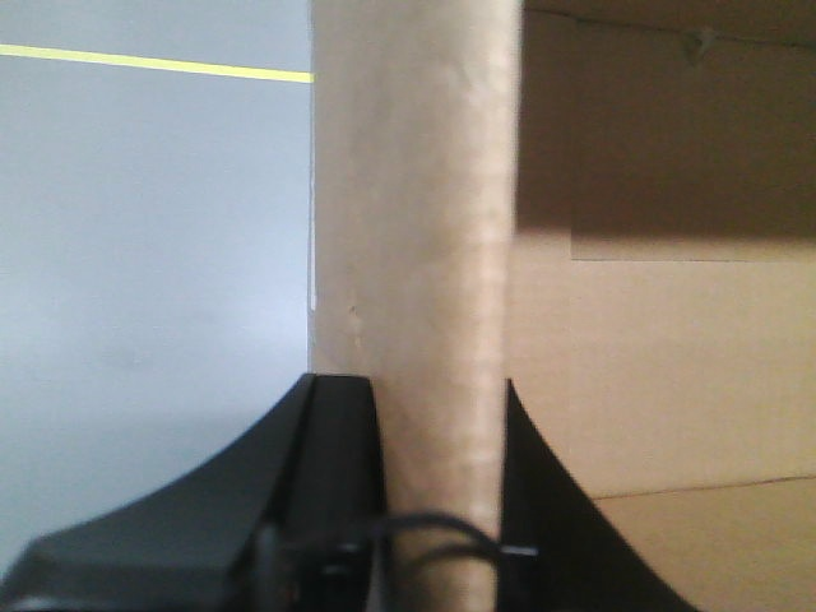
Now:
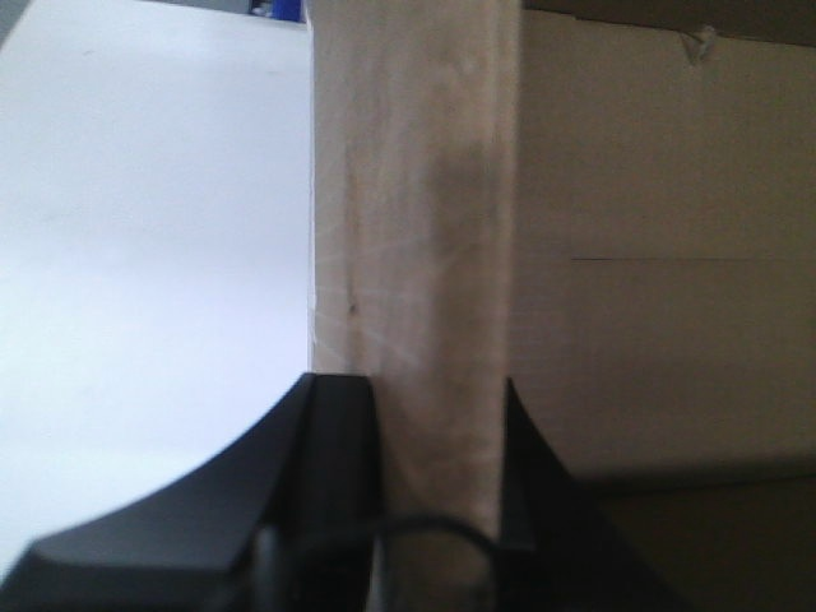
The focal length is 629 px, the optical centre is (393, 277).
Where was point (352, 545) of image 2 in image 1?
on the gripper
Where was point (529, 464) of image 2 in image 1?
on the gripper
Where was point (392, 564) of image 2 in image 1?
on the gripper
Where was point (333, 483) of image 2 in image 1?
on the gripper
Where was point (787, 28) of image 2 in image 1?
[756, 42]
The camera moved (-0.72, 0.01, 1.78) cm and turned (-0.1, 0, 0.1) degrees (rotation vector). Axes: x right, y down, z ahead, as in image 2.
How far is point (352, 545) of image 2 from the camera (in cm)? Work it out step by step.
Match in image 1: it moves with the camera, so can't triangulate
Depth ≈ 8.4 cm
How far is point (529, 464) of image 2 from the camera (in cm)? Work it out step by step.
Match in image 1: it moves with the camera, so can't triangulate
Depth ≈ 8.4 cm
